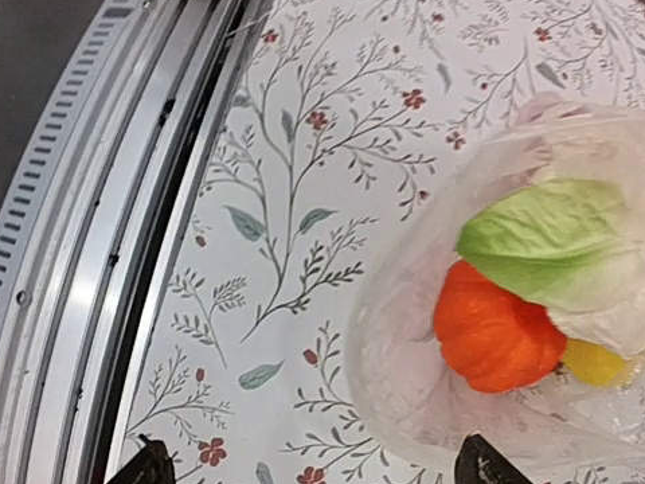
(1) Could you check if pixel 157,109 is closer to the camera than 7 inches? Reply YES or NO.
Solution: NO
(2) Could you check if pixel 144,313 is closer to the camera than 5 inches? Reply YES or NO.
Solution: NO
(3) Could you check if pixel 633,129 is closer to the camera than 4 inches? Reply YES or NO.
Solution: NO
